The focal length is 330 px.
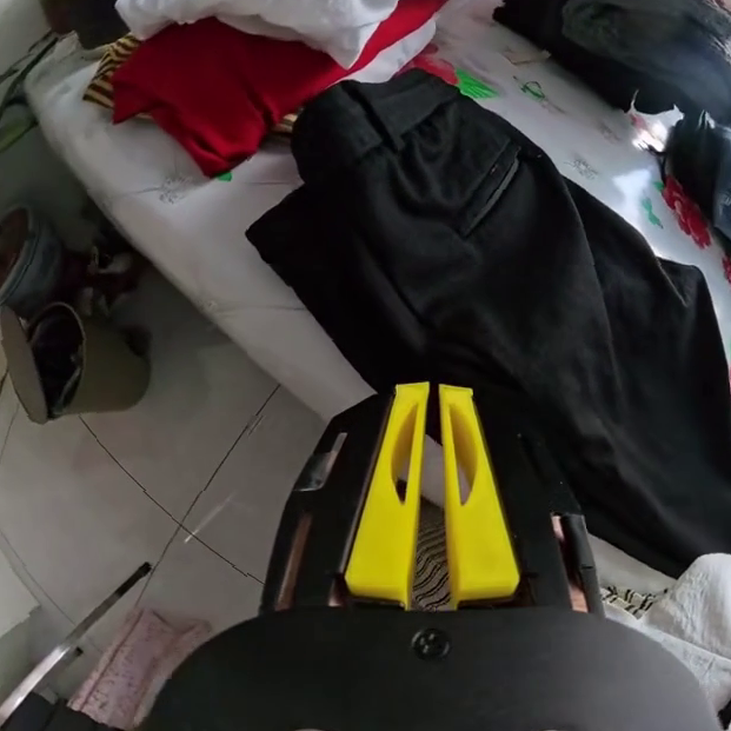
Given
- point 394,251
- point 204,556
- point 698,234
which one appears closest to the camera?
point 394,251

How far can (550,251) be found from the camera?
9.95 inches

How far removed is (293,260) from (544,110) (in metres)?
0.45

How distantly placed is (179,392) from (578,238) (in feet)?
4.18

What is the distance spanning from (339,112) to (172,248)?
197 mm

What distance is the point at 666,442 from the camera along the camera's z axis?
26.0 centimetres

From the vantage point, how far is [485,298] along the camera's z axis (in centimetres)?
23.8

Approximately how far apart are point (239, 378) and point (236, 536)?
0.56m

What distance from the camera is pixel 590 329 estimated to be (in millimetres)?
249

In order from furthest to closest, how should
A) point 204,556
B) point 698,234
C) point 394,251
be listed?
point 204,556, point 698,234, point 394,251

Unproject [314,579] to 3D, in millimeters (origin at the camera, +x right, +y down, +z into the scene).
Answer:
(-13, 44, 61)

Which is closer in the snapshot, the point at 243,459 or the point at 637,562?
the point at 637,562

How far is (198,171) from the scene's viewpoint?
11.11 inches

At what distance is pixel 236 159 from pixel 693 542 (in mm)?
662

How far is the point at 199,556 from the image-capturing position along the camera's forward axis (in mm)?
1051

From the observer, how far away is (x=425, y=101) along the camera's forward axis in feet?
0.81

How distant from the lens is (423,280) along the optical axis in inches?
9.19

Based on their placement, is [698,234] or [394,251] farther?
[698,234]

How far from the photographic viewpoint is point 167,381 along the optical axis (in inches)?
45.15

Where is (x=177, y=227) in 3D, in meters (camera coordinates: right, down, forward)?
(-0.183, -0.129, 0.280)

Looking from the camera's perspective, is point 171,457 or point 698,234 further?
point 171,457

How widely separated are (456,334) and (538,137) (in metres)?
0.36

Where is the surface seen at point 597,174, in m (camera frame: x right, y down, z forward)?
(0.318, -0.289, 0.356)
